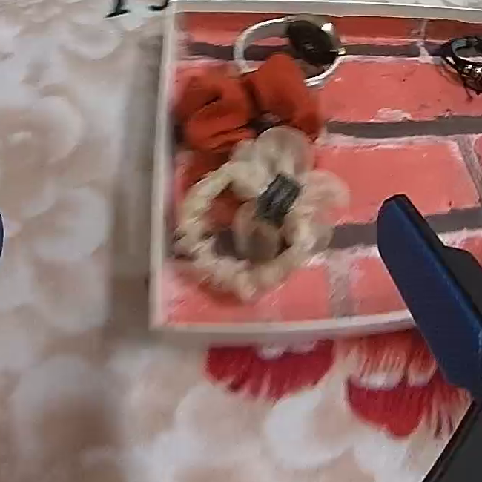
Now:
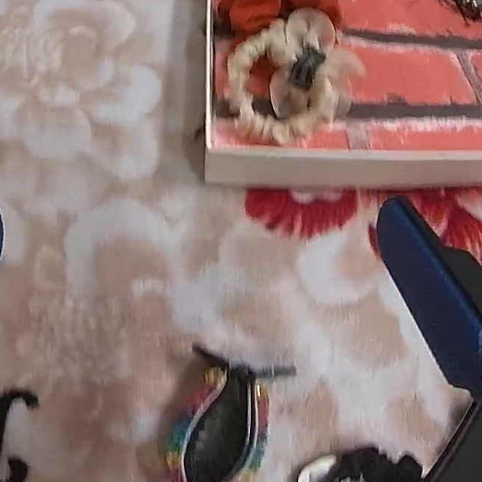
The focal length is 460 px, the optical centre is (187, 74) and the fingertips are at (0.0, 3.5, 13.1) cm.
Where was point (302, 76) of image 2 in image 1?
[272, 210]
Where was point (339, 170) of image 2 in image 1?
[312, 333]
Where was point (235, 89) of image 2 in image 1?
[191, 235]
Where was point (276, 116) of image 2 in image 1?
[242, 259]
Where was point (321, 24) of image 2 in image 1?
[296, 144]
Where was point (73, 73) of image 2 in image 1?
[13, 196]
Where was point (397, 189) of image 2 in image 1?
[382, 332]
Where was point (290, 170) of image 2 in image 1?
[255, 334]
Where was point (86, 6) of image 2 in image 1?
[29, 104]
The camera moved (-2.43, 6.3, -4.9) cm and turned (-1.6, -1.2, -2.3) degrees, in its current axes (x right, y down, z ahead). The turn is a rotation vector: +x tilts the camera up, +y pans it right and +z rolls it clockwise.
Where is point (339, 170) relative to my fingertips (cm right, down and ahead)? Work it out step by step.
Same point in image 1: (312, 333)
Lens distortion: too large to triangulate
Depth: about 22.8 cm
Right of the camera: about 8.0 cm
Down from the camera: about 5.1 cm
Offset = (right, down, depth) - fingertips = (8.0, 5.1, 22.8) - (0.0, 3.5, 13.1) = (8.0, 1.6, 9.7) cm
Would the fingertips close on that exact spot? no
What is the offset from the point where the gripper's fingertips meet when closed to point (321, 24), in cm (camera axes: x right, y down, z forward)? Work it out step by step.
Same point in image 1: (296, 144)
Lens distortion: small
Without the rotation = (296, 144) rotated by (1.6, 1.2, 2.3) degrees = (303, 136)
Shift in y = 136 - 24 = 112 px
Pixels from centre = 136 - 74 = 62 px
Depth = (focal length * move down - pixels from centre * move ahead) / shift = (460 * 6.3 - 62 * (-4.9)) / 112 = (2898 - (-303.8)) / 112 = 3201.8 / 112 = 28.6 cm
Right of the camera: about 8.6 cm
Down from the camera: about -3.2 cm
Offset = (right, down, depth) - fingertips = (8.6, -3.2, 28.6) - (0.0, 3.5, 13.1) = (8.6, -6.7, 15.5) cm
Would the fingertips close on that exact spot? no
